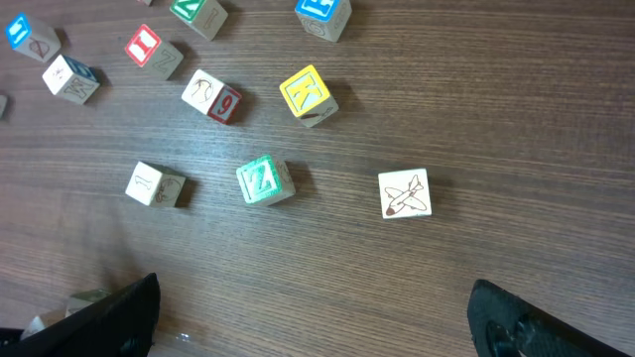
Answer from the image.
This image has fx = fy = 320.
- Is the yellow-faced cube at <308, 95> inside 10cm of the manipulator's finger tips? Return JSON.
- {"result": false}
